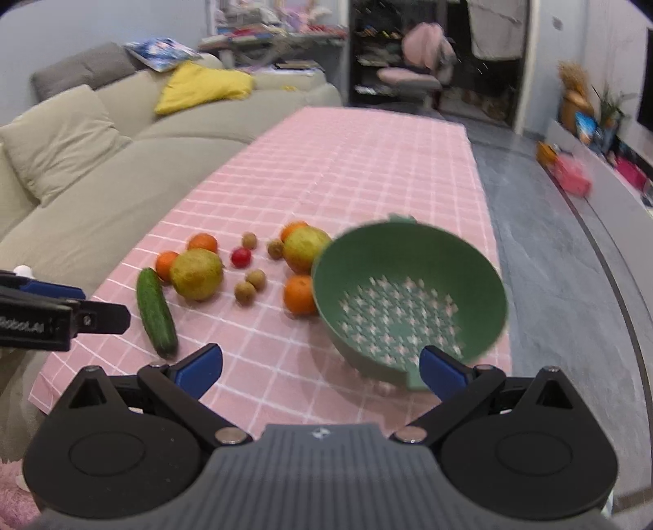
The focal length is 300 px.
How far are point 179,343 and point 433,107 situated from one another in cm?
246.2

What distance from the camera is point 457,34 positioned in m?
2.224

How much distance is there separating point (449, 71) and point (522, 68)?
0.968 meters

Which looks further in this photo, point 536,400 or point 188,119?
point 188,119

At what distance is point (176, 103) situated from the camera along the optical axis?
3.531ft

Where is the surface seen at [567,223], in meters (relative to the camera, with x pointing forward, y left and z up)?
(1.200, -1.269, 0.269)

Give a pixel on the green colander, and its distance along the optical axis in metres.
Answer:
(408, 301), 0.358 metres

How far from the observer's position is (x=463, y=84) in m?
2.852

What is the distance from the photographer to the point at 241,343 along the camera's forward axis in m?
0.322

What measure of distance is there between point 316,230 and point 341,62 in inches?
102.92

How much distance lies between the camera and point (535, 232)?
113.9cm

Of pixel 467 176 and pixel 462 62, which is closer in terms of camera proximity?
pixel 467 176

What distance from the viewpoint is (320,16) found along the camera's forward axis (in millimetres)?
1958

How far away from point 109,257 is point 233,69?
5.670 feet

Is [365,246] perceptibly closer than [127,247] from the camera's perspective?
Yes

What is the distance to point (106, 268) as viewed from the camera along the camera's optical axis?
1.421ft

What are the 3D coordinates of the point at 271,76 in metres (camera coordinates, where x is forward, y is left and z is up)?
(1.359, 0.274, 1.052)

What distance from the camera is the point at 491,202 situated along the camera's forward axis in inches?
51.65
